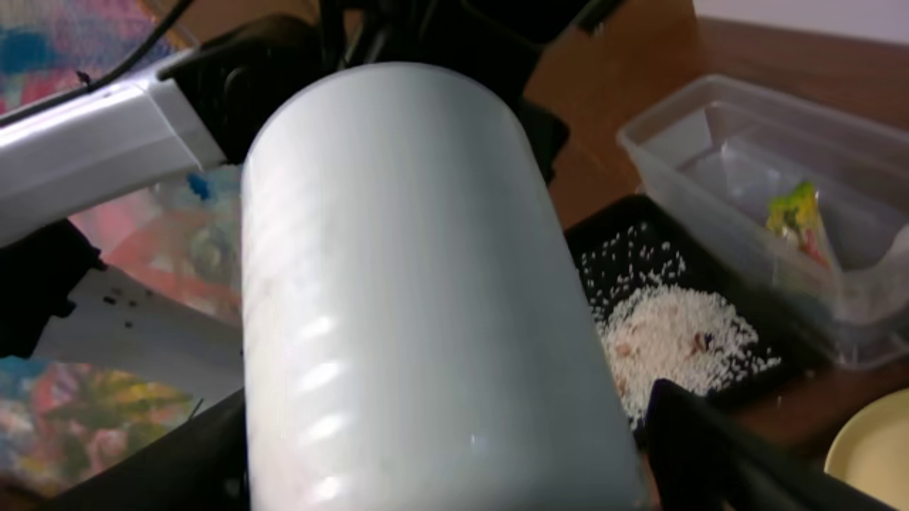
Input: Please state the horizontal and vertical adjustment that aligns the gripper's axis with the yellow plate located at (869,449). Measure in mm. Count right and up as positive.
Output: +281, -176
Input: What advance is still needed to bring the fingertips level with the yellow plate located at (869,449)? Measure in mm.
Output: 155
